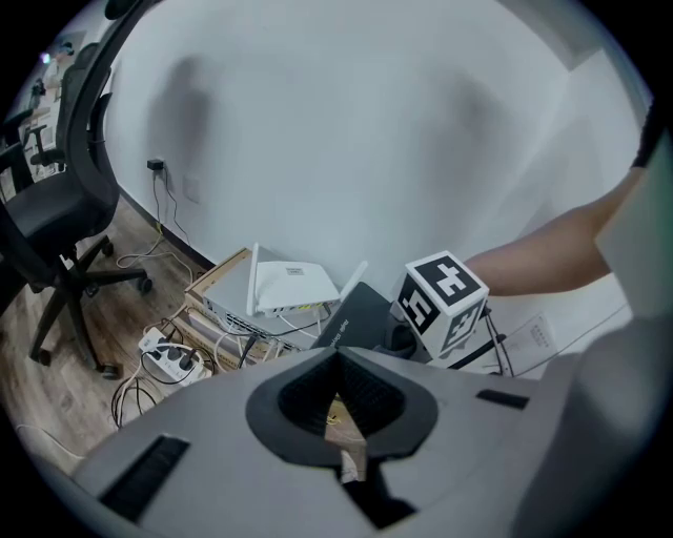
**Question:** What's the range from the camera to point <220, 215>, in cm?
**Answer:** The distance from the camera to point <220, 215> is 46.1 centimeters.

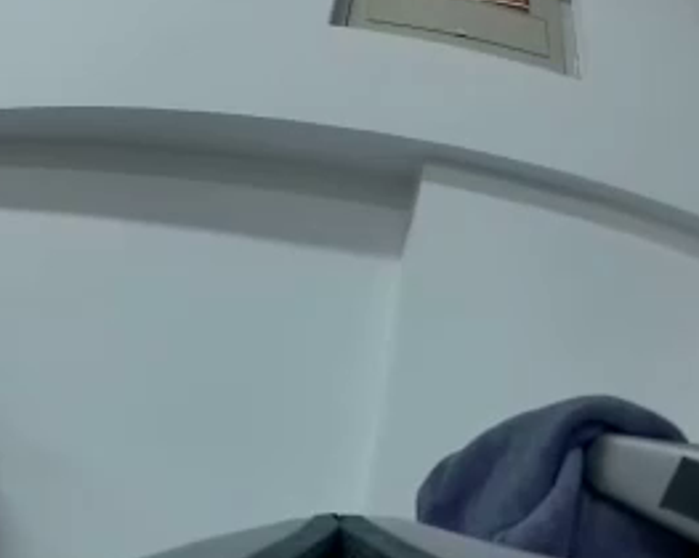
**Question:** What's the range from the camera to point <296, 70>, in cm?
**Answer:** The distance from the camera to point <296, 70> is 60.4 centimeters.

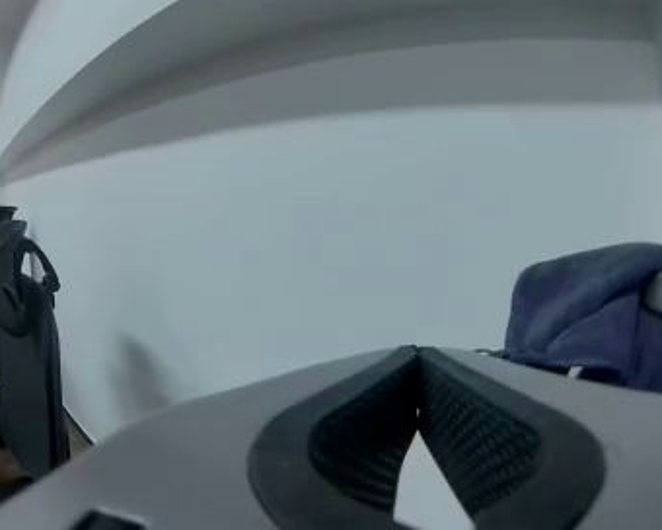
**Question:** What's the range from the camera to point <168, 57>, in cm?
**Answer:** The distance from the camera to point <168, 57> is 47.9 centimeters.

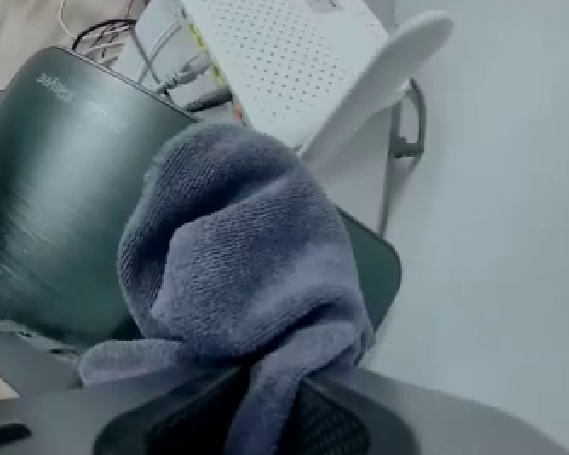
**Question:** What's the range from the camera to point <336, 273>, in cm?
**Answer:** The distance from the camera to point <336, 273> is 10.0 centimeters.

